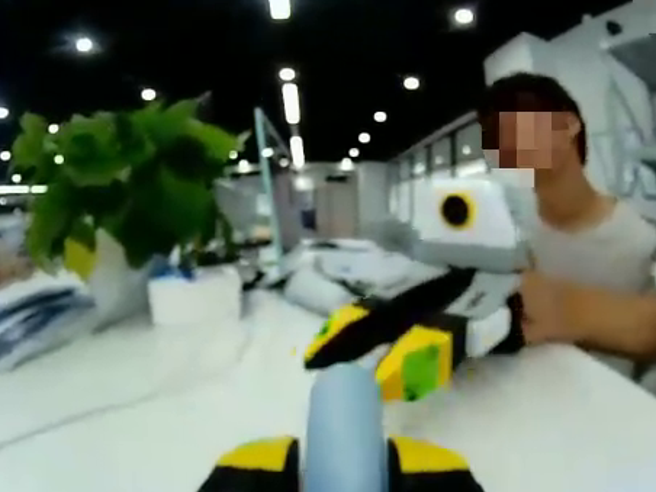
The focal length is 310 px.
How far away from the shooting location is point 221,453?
0.11 meters

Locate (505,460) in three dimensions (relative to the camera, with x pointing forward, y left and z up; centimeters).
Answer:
(9.7, -8.0, -9.4)

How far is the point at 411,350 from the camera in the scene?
12.5 cm

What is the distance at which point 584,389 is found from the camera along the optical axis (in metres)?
0.14

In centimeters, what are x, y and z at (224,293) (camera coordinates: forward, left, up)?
(30.6, 10.8, -4.7)

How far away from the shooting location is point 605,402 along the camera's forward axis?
118mm

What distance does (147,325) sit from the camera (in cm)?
28.7

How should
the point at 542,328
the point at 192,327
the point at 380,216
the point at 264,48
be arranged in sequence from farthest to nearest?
the point at 380,216, the point at 264,48, the point at 192,327, the point at 542,328

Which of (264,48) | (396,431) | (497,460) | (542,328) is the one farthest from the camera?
(264,48)

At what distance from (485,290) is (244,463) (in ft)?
0.52

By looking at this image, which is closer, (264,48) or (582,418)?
(582,418)

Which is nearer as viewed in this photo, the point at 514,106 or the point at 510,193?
the point at 510,193

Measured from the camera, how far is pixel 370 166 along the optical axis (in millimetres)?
6400

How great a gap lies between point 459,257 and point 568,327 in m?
0.13

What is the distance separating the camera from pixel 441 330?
0.447 feet

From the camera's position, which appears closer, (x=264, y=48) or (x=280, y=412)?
(x=280, y=412)

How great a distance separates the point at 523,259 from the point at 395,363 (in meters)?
0.14

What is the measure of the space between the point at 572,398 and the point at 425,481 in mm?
149

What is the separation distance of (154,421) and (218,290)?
7.04 inches

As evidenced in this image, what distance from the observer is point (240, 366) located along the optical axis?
20.6 cm

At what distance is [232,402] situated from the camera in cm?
15.9

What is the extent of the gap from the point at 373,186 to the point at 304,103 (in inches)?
101.49

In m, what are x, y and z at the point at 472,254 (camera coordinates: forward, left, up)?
(0.199, -0.100, -0.004)
